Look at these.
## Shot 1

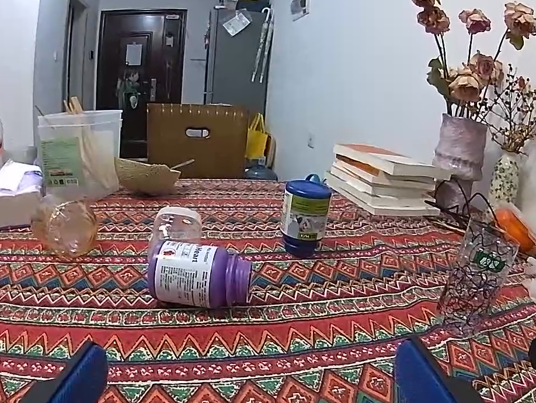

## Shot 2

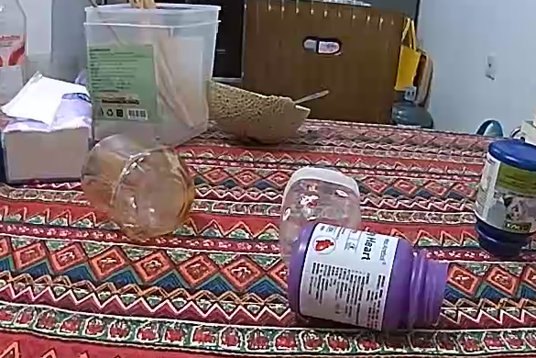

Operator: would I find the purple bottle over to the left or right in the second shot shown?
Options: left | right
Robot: right
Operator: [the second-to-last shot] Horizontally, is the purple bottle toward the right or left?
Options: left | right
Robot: left
